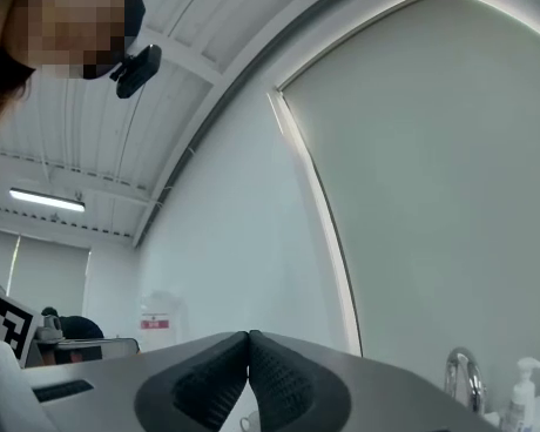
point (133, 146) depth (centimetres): 182
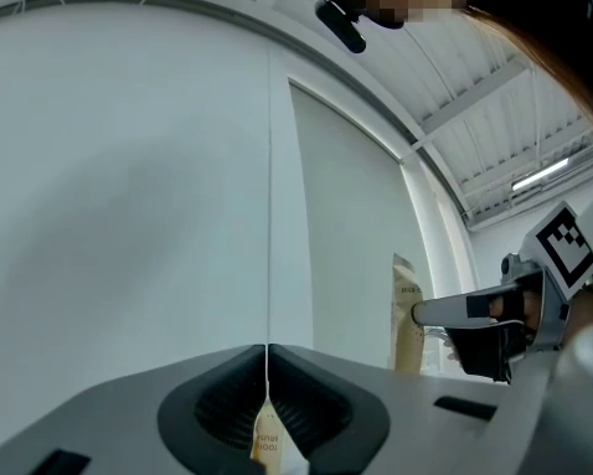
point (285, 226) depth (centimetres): 39
